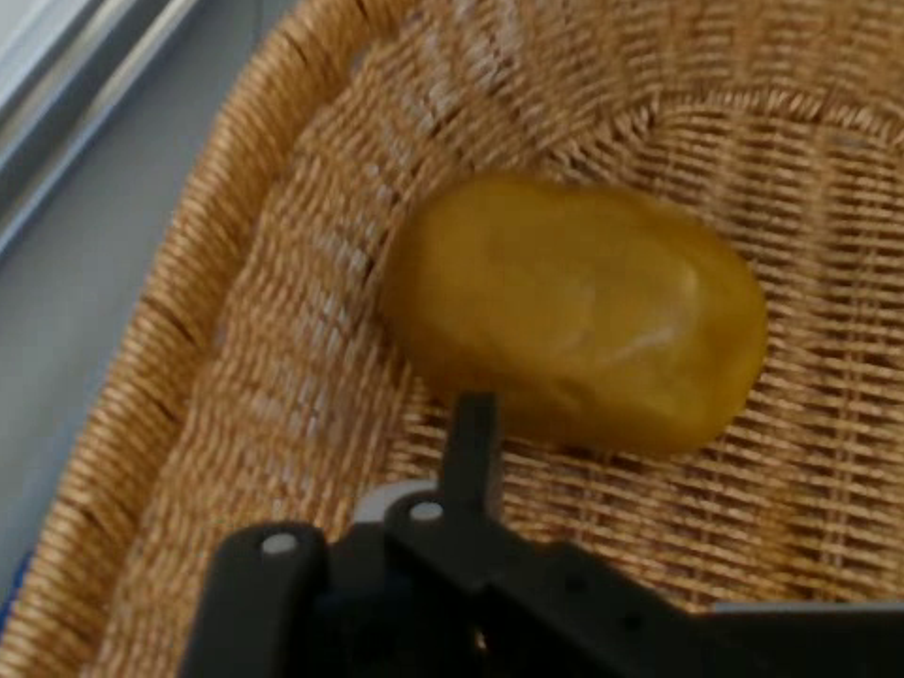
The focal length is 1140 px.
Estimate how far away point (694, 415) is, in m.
0.254
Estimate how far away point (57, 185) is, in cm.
44.6
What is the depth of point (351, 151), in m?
0.296
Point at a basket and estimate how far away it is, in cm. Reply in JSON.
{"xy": [839, 29], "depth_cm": 32.2}
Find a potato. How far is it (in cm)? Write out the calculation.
Pixel: (592, 306)
Opposite edges: (383, 286), (765, 341)
Size in pixels = √((765 − 383)² + (341 − 286)²) = 386 px
True size ≈ 9.1 cm
Depth = focal length × true size ÷ size in pixels = 1140 × 9.1 ÷ 386 = 26.9 cm
